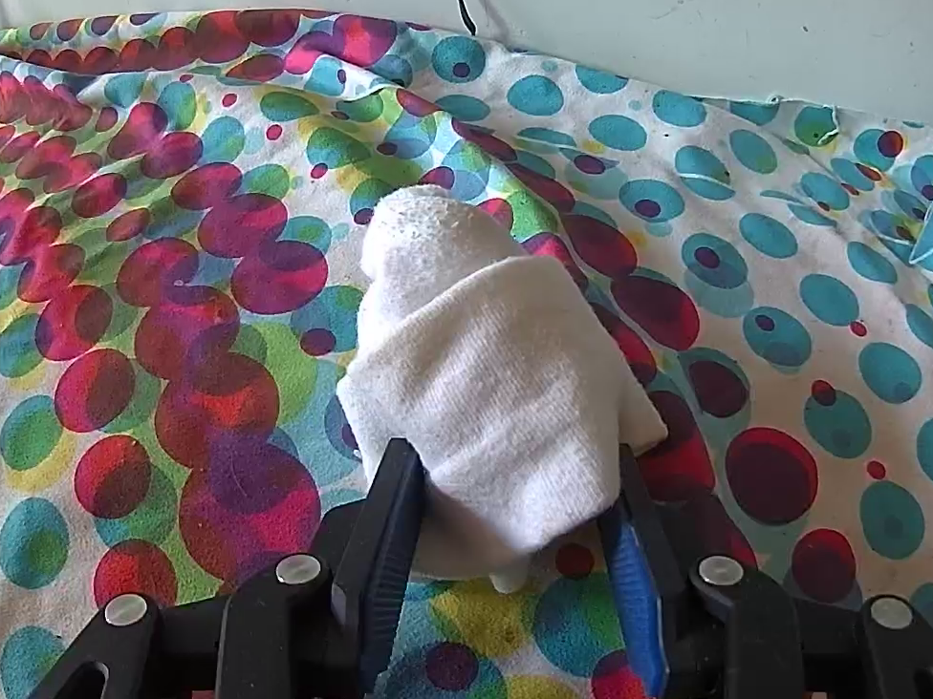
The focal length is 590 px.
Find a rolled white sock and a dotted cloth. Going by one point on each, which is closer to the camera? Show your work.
Rolled white sock: at (472, 369), depth ≈ 10.7 cm
Dotted cloth: at (32, 387), depth ≈ 13.3 cm
Depths: 10.7 < 13.3
Closer to the camera: rolled white sock
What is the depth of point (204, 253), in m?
0.173
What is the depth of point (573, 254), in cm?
17.5
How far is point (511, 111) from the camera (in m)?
0.242
